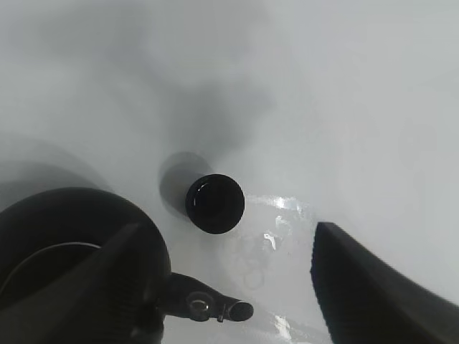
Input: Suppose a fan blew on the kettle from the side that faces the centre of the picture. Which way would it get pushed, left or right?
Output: left
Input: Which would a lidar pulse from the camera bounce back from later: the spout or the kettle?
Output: the spout
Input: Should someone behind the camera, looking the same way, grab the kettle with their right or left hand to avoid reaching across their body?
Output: left
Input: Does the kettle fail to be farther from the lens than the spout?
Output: yes
